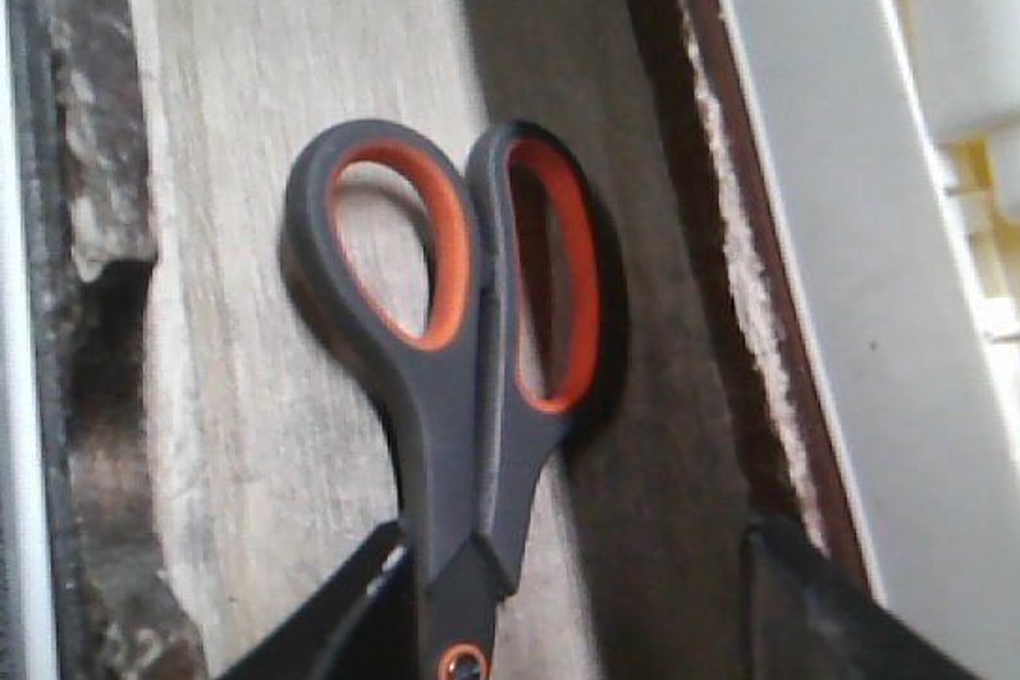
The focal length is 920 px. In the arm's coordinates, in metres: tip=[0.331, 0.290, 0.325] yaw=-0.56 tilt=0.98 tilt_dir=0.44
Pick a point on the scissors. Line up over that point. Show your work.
Scissors: at (471, 428)
Going straight down, the gripper lands at: (335, 643)
Gap right in the image ≈ 0.017 m
Gap up in the image ≈ 0.040 m
Image right, in the arm's axes = (cos(yaw), sin(yaw)) = (cos(-0.56), sin(-0.56)) = (0.847, -0.531)
Image up, in the arm's axes = (-sin(yaw), cos(yaw)) = (0.531, 0.847)
Move = gap right × image right + gap up × image up = 0.017 × (0.847, -0.531) + 0.040 × (0.531, 0.847) = (0.036, 0.025) m
New position = tip + move = (0.331, 0.290) + (0.036, 0.025) = (0.367, 0.315) m
Distance to move = √(0.036² + 0.025²) = 0.044 m
Lined up to begin with (within 0.02 m)? 0.044 ≥ 0.02, so no
